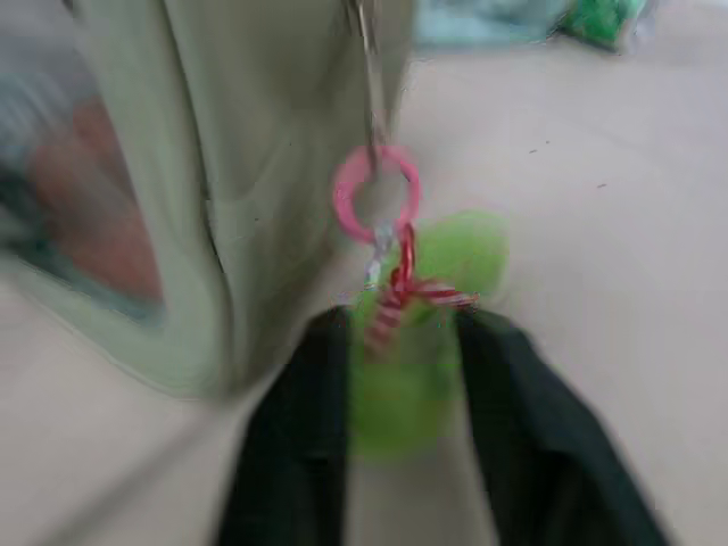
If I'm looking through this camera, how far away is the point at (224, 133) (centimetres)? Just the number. 7.8
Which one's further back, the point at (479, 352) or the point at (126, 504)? point at (126, 504)
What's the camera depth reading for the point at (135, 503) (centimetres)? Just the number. 11.3
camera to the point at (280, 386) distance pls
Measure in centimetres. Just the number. 7.2
